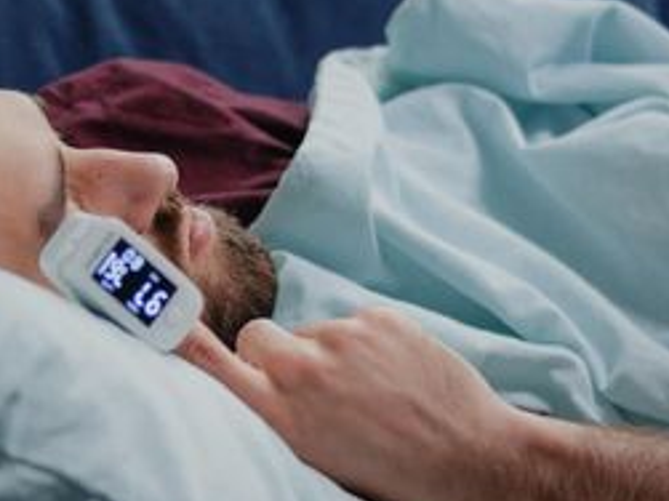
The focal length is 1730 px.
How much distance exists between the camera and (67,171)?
1021 millimetres

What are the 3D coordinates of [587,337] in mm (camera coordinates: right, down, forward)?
(170, 58, 1161)

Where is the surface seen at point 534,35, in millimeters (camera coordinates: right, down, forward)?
(161, -172, 1398)

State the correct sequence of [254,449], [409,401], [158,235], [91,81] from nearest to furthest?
[254,449] < [409,401] < [158,235] < [91,81]

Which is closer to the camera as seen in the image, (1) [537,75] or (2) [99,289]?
(2) [99,289]

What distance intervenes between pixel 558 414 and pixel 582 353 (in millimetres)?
59

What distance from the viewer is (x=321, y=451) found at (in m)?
0.86

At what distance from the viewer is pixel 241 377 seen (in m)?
0.89

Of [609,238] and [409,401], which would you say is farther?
[609,238]

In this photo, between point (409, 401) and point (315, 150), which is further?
point (315, 150)

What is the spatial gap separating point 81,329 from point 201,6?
0.76 m

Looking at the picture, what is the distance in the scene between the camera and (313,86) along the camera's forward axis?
1425 mm

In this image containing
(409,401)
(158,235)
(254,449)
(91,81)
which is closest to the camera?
(254,449)

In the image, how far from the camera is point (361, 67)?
4.64ft

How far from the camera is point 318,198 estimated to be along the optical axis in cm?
114

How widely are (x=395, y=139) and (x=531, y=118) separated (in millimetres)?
147

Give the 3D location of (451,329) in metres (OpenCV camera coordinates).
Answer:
(0.07, 0.05, 1.09)

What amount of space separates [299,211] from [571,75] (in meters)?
0.35

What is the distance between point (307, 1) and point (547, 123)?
229 millimetres

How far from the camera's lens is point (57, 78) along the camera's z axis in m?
1.30

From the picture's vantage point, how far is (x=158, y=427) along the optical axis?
2.17ft

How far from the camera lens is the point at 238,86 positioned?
142 cm

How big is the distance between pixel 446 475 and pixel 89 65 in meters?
0.58
